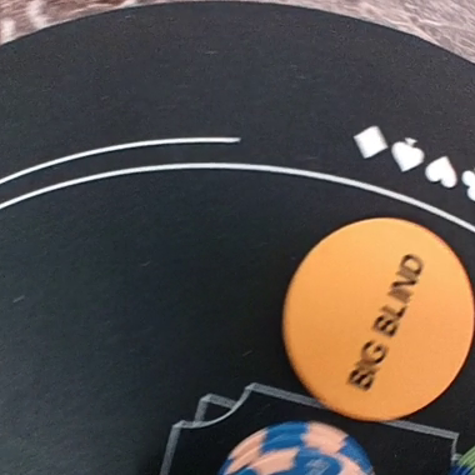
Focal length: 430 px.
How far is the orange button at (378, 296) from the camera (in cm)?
10.5
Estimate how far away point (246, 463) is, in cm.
9.0
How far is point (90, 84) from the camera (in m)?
0.10
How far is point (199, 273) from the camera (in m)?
0.10
